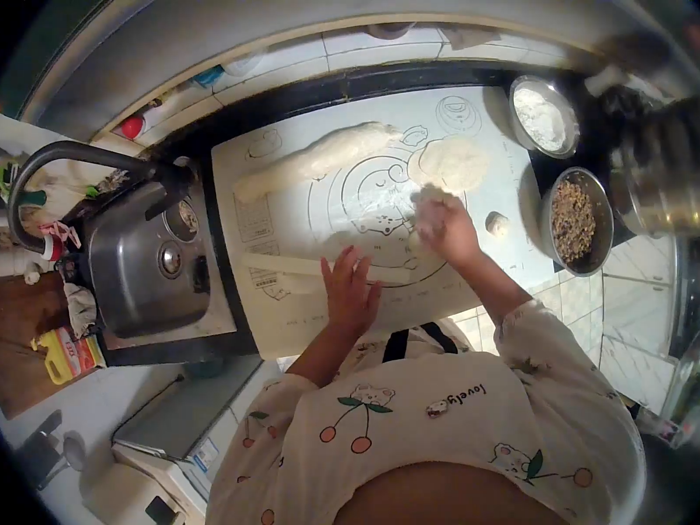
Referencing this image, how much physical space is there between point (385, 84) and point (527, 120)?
303 millimetres

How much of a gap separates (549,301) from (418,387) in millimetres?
1449

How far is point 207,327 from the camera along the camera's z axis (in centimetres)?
48.5

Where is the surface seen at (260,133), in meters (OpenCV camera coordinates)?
(-0.181, -0.253, 0.467)

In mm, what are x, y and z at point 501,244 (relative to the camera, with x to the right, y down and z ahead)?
(298, -34, 469)

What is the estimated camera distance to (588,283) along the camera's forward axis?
47.07 inches

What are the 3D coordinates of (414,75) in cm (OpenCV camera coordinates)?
(11.6, -35.2, 40.6)

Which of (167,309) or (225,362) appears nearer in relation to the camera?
(167,309)

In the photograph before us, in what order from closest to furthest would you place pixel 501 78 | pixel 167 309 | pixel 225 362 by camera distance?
pixel 501 78 → pixel 167 309 → pixel 225 362

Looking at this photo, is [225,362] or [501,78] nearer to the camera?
[501,78]

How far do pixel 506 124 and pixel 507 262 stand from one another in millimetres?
295

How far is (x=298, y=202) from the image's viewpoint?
1.542 ft

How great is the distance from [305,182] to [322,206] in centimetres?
5.3

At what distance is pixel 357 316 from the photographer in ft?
1.30

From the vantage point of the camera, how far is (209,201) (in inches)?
18.55

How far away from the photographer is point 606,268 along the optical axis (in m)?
1.10

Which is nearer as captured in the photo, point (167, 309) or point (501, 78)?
point (501, 78)

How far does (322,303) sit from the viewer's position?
0.49 meters

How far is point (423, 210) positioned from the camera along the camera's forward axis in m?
0.44

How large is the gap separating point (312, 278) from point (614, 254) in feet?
5.82

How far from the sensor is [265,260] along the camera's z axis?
1.556ft

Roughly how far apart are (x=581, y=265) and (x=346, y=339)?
1.676 ft

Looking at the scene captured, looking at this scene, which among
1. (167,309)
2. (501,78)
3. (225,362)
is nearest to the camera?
(501,78)
